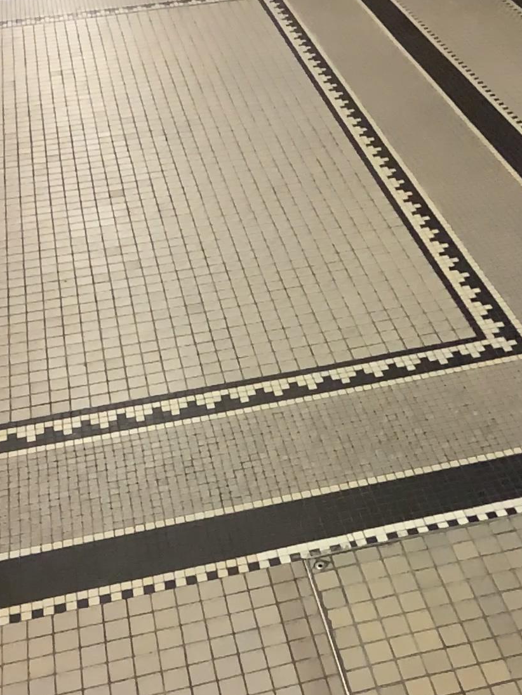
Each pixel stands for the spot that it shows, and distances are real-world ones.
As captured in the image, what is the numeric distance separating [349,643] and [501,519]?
415 millimetres

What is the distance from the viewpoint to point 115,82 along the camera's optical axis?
3945 millimetres

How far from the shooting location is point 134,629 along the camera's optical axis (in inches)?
70.3

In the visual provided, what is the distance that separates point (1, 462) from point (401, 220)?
1350 millimetres

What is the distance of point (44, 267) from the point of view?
2.83 metres

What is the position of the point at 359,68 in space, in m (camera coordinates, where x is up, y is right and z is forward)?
(1.07, 0.38, 3.90)

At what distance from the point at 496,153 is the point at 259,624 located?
1969 mm

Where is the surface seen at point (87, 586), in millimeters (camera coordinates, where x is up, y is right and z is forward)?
(-444, -322, 1869)

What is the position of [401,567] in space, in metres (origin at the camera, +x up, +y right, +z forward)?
(-0.41, 0.26, 1.85)

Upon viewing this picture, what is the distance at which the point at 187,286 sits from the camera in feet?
8.87

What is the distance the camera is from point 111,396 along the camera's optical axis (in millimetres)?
2347

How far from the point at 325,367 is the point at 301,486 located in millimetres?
411

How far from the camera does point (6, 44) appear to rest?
439 cm

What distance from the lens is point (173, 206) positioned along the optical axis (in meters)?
3.07

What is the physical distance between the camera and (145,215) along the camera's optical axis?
9.97ft

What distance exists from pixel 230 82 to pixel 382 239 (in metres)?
1.32

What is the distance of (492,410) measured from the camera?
2197 mm
